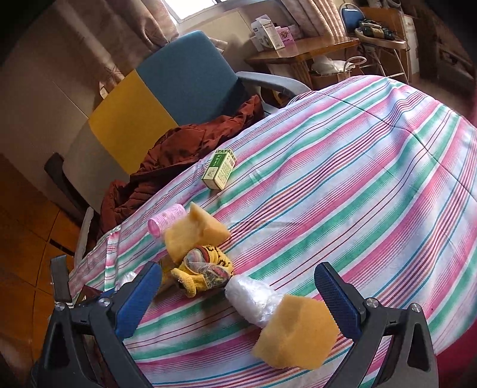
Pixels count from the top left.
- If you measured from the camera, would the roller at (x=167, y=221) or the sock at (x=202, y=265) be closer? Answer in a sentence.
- Between the roller at (x=167, y=221) and the sock at (x=202, y=265), the one closer to the camera is the sock.
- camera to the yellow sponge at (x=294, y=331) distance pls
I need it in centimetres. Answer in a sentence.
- From the viewpoint of this photo, the yellow sponge at (x=294, y=331) is 10.7 centimetres away.
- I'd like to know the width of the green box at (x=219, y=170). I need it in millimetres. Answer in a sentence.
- Edge to edge, the green box at (x=219, y=170) spans 41 millimetres.
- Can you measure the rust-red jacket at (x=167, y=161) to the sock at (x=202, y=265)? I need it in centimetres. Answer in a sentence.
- A string stretched from the rust-red jacket at (x=167, y=161) to the sock at (x=202, y=265) would measure 39.8 centimetres.
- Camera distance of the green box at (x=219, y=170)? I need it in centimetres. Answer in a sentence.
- From the lens, the green box at (x=219, y=170) is about 29.9 centimetres away.
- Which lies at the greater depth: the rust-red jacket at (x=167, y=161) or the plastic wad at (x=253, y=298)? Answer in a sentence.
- Between the rust-red jacket at (x=167, y=161) and the plastic wad at (x=253, y=298), the more distant from the lens is the rust-red jacket.
